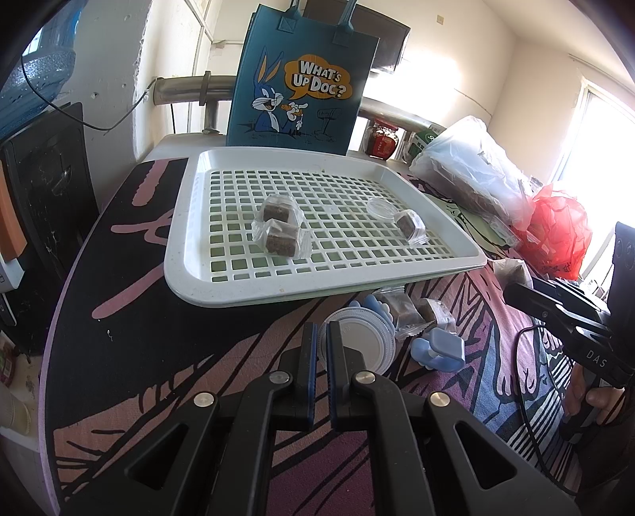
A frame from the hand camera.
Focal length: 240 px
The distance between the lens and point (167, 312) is 14.0 centimeters.
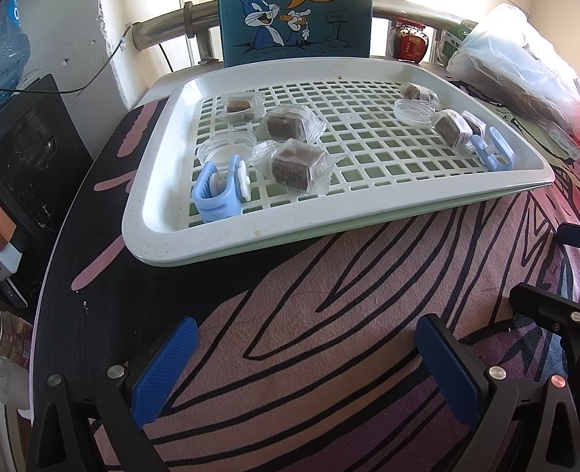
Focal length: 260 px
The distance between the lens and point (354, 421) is 8.4 centimeters.
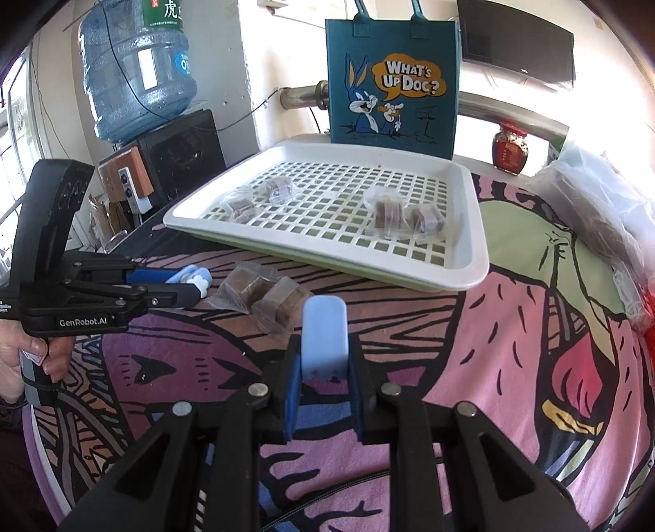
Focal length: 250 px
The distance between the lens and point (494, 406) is 10.9 centimeters.
